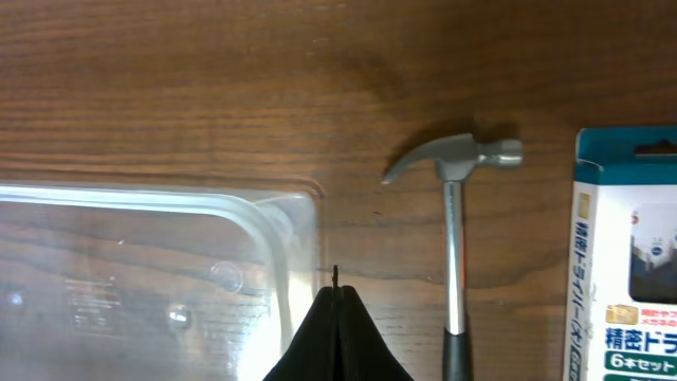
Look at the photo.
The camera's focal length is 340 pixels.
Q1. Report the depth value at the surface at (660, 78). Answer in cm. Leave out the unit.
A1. 16.0

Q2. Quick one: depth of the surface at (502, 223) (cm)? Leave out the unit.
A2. 17.8

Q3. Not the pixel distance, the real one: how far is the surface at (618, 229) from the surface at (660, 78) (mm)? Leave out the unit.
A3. 75

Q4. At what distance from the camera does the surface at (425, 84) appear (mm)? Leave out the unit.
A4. 176

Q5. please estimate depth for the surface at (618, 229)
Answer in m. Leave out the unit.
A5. 0.149

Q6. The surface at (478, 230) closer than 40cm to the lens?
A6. Yep.

